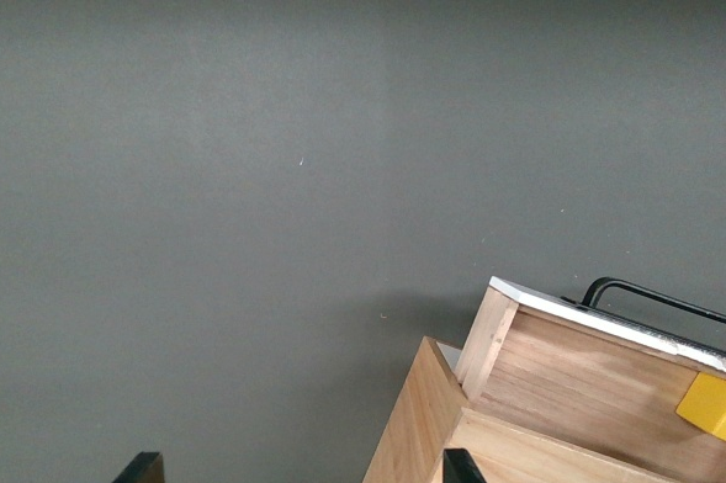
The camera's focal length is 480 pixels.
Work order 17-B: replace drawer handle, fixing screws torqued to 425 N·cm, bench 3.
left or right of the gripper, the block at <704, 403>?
Right

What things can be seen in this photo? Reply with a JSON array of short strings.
["grey surface", "wooden box with an open drawer", "black handle", "yellow object", "dark gripper fingertips"]

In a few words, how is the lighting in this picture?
Soft, with faint shadows

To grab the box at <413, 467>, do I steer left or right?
Right

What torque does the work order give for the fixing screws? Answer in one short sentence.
The work order gives a torque of 425 N·cm.

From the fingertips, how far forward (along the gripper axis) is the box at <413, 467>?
28.0 cm

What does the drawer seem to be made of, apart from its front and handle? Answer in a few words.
Light-coloured wood

